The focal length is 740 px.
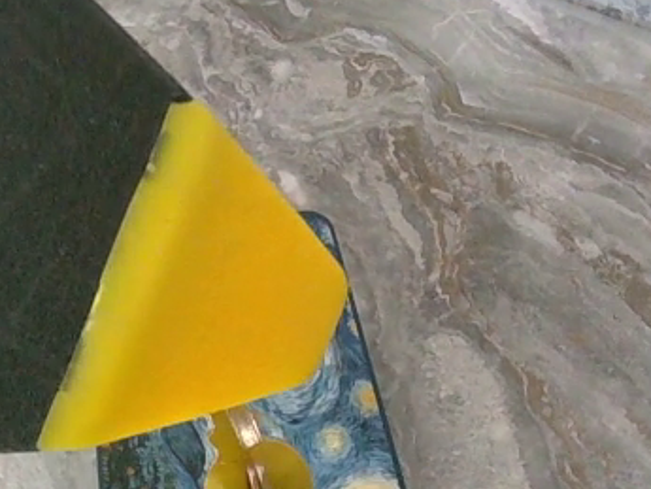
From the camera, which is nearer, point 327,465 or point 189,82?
point 327,465

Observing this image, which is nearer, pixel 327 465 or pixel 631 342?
pixel 327 465

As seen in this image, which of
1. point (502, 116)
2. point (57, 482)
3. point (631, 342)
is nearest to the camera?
point (57, 482)

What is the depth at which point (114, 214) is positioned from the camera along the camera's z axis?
6.4 cm

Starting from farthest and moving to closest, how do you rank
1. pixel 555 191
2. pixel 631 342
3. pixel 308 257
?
pixel 555 191 > pixel 631 342 > pixel 308 257

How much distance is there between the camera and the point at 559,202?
488mm

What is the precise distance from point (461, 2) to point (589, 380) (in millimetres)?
319

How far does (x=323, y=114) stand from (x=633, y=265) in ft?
0.735

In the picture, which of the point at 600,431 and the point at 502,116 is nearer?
the point at 600,431

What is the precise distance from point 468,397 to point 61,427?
37.0 centimetres

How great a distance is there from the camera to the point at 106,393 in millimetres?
65

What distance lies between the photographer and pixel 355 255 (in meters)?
0.463

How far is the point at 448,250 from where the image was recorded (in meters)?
0.466

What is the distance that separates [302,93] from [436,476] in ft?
0.939

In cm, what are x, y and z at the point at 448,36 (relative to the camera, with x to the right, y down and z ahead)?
(9.1, -15.7, 57.3)

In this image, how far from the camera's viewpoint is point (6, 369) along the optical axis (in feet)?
0.199

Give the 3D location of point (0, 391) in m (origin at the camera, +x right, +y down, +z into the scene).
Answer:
(-0.028, 0.013, 0.061)

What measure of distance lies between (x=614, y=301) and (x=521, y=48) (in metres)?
0.215

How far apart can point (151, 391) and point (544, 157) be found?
0.472 meters

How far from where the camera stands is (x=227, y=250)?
73 millimetres

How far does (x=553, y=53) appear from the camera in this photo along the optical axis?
562 mm

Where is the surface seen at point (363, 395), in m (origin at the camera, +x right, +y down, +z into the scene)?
(0.016, 0.068, 0.333)

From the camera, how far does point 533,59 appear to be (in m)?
0.560
